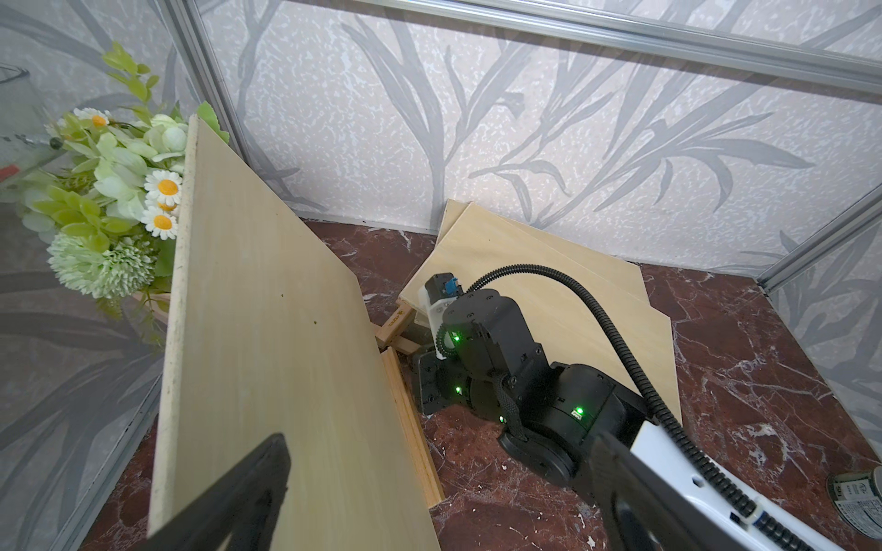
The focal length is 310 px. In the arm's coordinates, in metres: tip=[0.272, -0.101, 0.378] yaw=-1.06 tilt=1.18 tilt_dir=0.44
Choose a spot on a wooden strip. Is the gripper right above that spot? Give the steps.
Wooden strip: pixel (421, 456)
Going straight down, the gripper lands at: (400, 518)
Offset right in the picture ~ 0.025 m
Offset up in the picture ~ 0.064 m
Picture right, in the arm's axes = (cos(yaw), sin(yaw)) = (cos(-1.06), sin(-1.06)) = (0.489, -0.872)
Picture up, in the arm's axes = (-sin(yaw), cos(yaw)) = (0.872, 0.489)
Move = offset right * picture right + offset up * picture up = 0.025 * (0.489, -0.872) + 0.064 * (0.872, 0.489) = (0.068, 0.009) m
Target = tip + move = (0.272, -0.101) + (0.068, 0.009) = (0.340, -0.092) m
Length of the move = sqrt(0.068**2 + 0.009**2) = 0.069 m
Lined up (within 0.02 m)? 0.069 >= 0.02, so no
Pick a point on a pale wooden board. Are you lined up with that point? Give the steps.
Pale wooden board: pixel (274, 364)
Going straight down, the gripper lands at: (400, 518)
Offset right in the picture ~ -0.092 m
Offset up in the picture ~ 0.064 m
Picture right, in the arm's axes = (cos(yaw), sin(yaw)) = (cos(-1.06), sin(-1.06)) = (0.489, -0.872)
Picture up, in the arm's axes = (-sin(yaw), cos(yaw)) = (0.872, 0.489)
Move = offset right * picture right + offset up * picture up = -0.092 * (0.489, -0.872) + 0.064 * (0.872, 0.489) = (0.011, 0.112) m
Target = tip + move = (0.272, -0.101) + (0.011, 0.112) = (0.283, 0.011) m
Length of the move = sqrt(0.011**2 + 0.112**2) = 0.113 m
Lined up (within 0.02 m)? 0.113 >= 0.02, so no
